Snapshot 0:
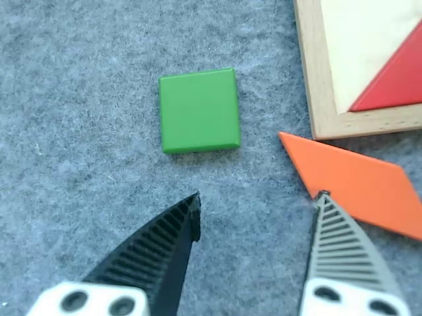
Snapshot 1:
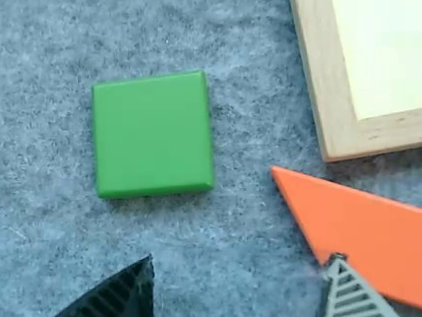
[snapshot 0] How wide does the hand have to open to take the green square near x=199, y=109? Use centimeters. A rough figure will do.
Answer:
3 cm
